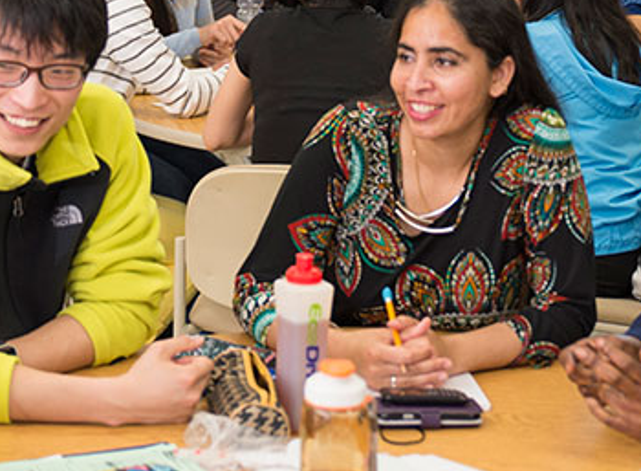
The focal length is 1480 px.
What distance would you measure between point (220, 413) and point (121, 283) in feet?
1.35

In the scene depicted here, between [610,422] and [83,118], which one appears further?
[83,118]

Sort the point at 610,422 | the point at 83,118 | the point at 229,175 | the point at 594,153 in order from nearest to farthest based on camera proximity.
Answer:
the point at 610,422
the point at 83,118
the point at 229,175
the point at 594,153

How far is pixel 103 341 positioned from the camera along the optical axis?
2.16m

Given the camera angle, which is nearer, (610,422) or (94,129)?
(610,422)

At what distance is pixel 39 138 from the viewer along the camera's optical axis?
2101 mm

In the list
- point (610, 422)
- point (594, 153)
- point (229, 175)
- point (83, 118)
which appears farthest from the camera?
point (594, 153)

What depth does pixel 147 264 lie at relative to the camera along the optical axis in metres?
2.30

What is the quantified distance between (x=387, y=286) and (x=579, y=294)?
0.97ft

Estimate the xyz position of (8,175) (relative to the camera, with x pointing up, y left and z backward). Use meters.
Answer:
(0.08, 0.44, -2.08)

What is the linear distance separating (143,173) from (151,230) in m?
0.09

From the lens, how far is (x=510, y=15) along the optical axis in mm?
2368

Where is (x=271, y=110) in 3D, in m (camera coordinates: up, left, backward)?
(0.30, 0.12, -3.54)

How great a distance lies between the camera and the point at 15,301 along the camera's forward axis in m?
2.20

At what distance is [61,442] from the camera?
73.3 inches

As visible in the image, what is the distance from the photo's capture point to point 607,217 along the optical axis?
342 cm

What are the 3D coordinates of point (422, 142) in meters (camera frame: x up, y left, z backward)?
(0.15, -0.16, -2.34)

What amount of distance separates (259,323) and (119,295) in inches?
8.5

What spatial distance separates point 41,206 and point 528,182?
75 cm

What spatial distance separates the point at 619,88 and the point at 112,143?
1524 millimetres

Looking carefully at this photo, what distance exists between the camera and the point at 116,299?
2.23 m

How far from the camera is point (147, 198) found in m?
2.34

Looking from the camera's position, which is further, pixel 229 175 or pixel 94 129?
pixel 229 175
